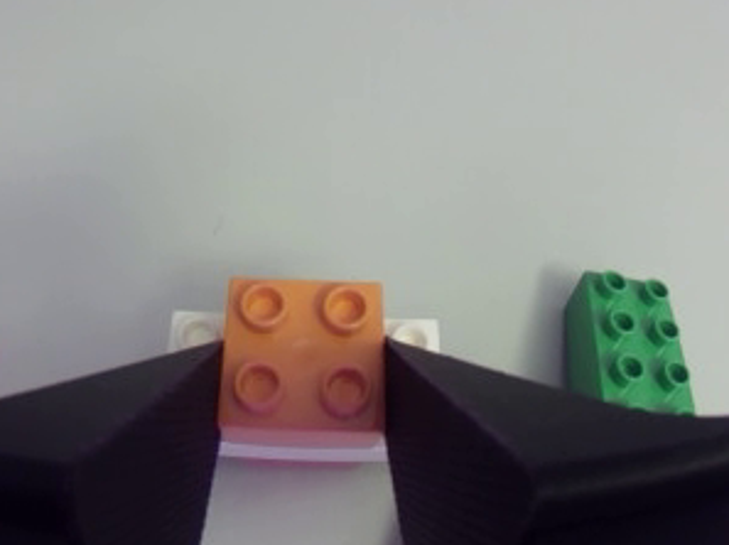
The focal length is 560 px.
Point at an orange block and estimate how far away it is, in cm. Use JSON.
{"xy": [300, 330], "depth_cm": 10.8}
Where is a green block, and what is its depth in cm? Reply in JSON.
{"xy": [629, 371], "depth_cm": 13.0}
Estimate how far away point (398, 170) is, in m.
0.20
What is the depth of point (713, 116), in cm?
22.6
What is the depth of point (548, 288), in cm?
17.6
